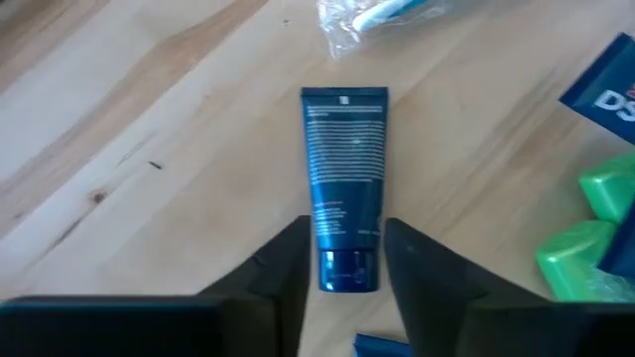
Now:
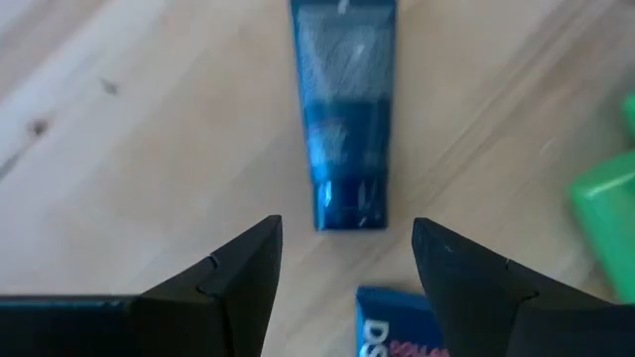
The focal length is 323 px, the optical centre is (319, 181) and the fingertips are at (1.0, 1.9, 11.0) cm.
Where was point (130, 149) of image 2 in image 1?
[169, 215]
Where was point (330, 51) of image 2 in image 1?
[334, 138]
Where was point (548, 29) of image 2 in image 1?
[515, 116]
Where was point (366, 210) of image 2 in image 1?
[360, 276]
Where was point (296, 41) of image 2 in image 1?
[305, 129]
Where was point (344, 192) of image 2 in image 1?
[342, 261]
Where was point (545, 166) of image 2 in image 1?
[514, 232]
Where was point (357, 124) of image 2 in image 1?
[353, 203]
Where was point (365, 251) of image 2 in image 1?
[360, 307]
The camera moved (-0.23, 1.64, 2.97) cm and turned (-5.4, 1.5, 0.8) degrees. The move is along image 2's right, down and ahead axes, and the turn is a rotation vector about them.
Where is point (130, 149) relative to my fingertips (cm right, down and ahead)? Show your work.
Match in image 1: (169, 215)
Lens distortion: small
Without the rotation = (169, 215) rotated by (5.4, -1.5, -0.8) degrees = (160, 187)
Shift in y = 187 - 149 = 38 px
Pixels from centre = 187 - 181 = 6 px
Depth = (focal length · move down - pixels from centre · move ahead) / shift = (323 · 1.64 - 6 · 2.97) / 38 = (529.72 - 17.82) / 38 = 511.9 / 38 = 13.5 cm
Right of the camera = (x - centre x) · depth / focal length = (130 - 319) · 13.5 / 323 = -7.9 cm
Down from the camera = (y - centre y) · depth / focal length = (149 - 181) · 13.5 / 323 = -1.3 cm
From the fingertips = (right, down, depth) - fingertips = (-7.9, -1.3, 13.5) - (1.0, 1.9, 11.0) = (-8.9, -3.2, 2.5) cm
Would the fingertips close on that exact spot? no
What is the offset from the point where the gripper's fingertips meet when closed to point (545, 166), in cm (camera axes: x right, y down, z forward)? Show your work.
Match in image 1: (514, 232)
Lens distortion: small
Without the rotation = (514, 232) rotated by (5.4, -1.5, -0.8) degrees = (501, 198)
Shift in x = 501 - 545 = -44 px
Pixels from centre = 501 - 319 = 182 px
Depth = (focal length · move right - pixels from centre · move ahead) / shift = (323 · (-0.23) - 182 · 2.97) / (-44) = (-74.29 - 540.54) / (-44) = -614.83 / (-44) = 14.0 cm
Right of the camera = (x - centre x) · depth / focal length = (545 - 319) · 14.0 / 323 = 9.8 cm
Down from the camera = (y - centre y) · depth / focal length = (166 - 181) · 14.0 / 323 = -0.7 cm
From the fingertips = (right, down, depth) - fingertips = (9.8, -0.7, 14.0) - (1.0, 1.9, 11.0) = (8.8, -2.6, 3.0) cm
Would the fingertips close on that exact spot? no
